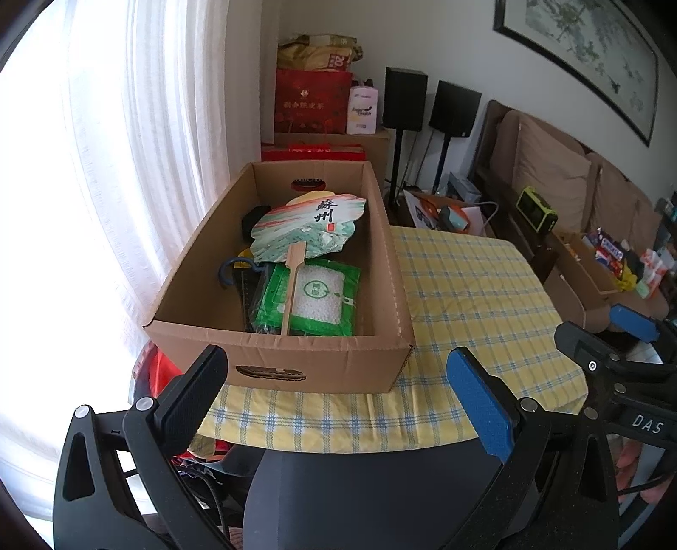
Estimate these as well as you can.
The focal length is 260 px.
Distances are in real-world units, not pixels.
* **Distance (the spot at (427, 98), the spot at (363, 146)):** 54.6 cm.
* **3D dist the spot at (382, 100) to the spot at (445, 335):** 99.2 cm.
* **the spot at (331, 63) z distance from camera:** 58.5 cm.
* **the spot at (438, 220) → the spot at (331, 63) length:** 63.8 cm.
* **the spot at (363, 146) z distance from camera:** 75.0 cm.
* **the spot at (445, 335) distance to camera:** 33.6 cm.
* **less depth (the spot at (382, 100) vs the spot at (452, 365)):** The spot at (452, 365).
* **the spot at (427, 98) range from camera:** 94.3 cm.
